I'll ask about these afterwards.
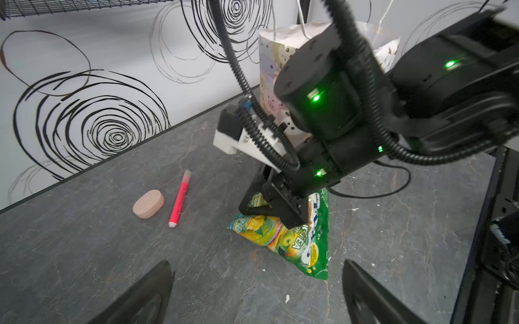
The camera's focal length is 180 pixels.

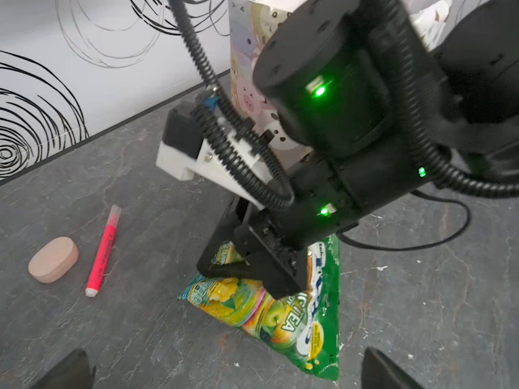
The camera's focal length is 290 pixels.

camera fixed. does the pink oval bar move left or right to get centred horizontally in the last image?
right
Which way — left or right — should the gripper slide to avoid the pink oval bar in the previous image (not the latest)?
right
